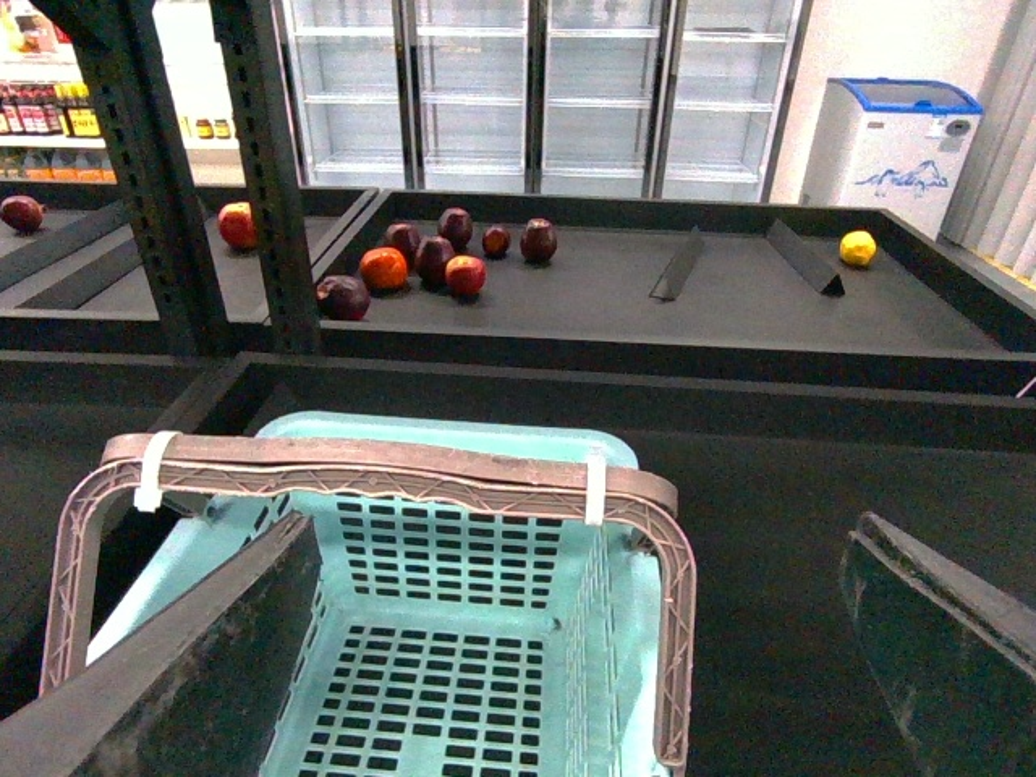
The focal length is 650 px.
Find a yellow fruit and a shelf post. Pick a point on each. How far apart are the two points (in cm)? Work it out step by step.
Yellow fruit: pixel (858, 250), depth ≈ 132.8 cm
Shelf post: pixel (246, 33), depth ≈ 64.6 cm
Difference in the image plane ≈ 98.2 cm
Depth difference = 132.8 - 64.6 = 68.2 cm
Straight-line distance = √(difference in the image plane² + depth difference²) = √(98.2² + 68.2²) = 119.6 cm
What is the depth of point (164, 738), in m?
0.066
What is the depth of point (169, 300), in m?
0.832
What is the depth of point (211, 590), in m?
0.080
